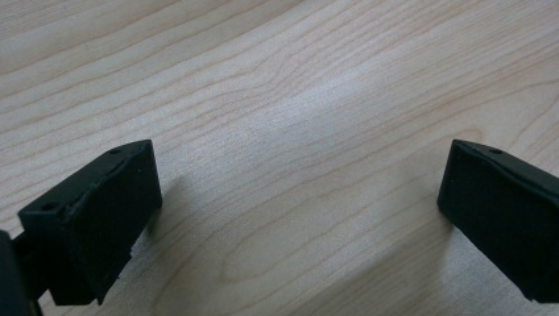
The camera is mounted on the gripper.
(1) Which is further into the scene, point (x=422, y=173) or point (x=183, y=36)?
Solution: Point (x=183, y=36)
(2) Which is further into the scene, point (x=131, y=161) or point (x=356, y=156)?
Solution: Point (x=356, y=156)
(3) How much distance separates the camera from point (x=368, y=216) in millimetres?
Solution: About 97 millimetres
